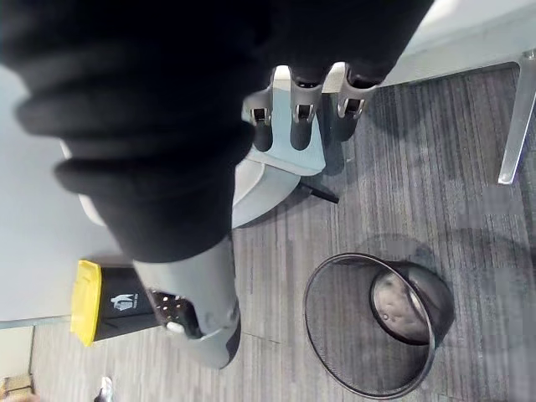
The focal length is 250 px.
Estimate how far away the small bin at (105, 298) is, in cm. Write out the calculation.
Physical size ~ 34.7 cm
Edges: (96, 263), (116, 335)
Size in pixels = sqrt((116 - 96)**2 + (335 - 263)**2) = 75 px
Distance from the camera = focal length * physical size / size in pixels = 250 * 34.7 / 75 = 115.7 cm
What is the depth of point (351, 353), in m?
0.673
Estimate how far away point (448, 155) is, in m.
0.597
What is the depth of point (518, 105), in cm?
45.9
